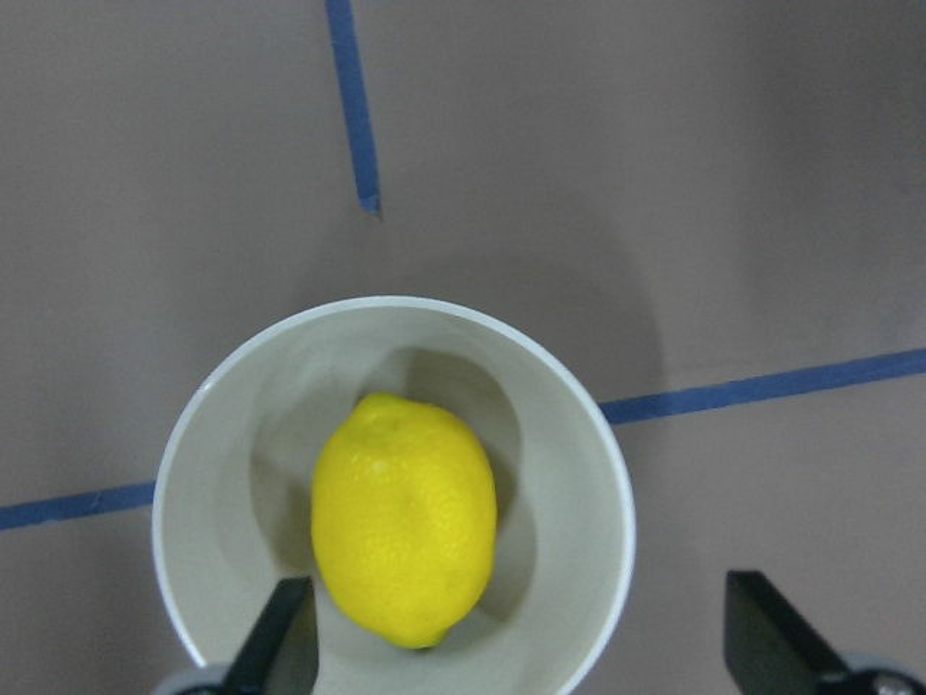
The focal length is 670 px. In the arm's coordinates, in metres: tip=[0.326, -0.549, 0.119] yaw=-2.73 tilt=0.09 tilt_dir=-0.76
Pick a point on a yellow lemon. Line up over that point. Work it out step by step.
Yellow lemon: at (402, 488)
Going straight down, the gripper lands at: (506, 479)
Error right in the image: about -0.037 m
Error up in the image: about 0.008 m
Image right, in the arm's axes = (cos(yaw), sin(yaw)) = (cos(-2.73), sin(-2.73)) = (-0.916, -0.400)
Image up, in the arm's axes = (-sin(yaw), cos(yaw)) = (0.400, -0.916)
Move = error right * image right + error up * image up = -0.037 * (-0.916, -0.400) + 0.008 * (0.400, -0.916) = (0.037, 0.007) m
Target = tip + move = (0.326, -0.549) + (0.037, 0.007) = (0.363, -0.542) m
Distance to move = sqrt(0.037^2 + 0.007^2) = 0.038 m
Lined up before the move (within 0.02 m)? 0.038 >= 0.02, so no
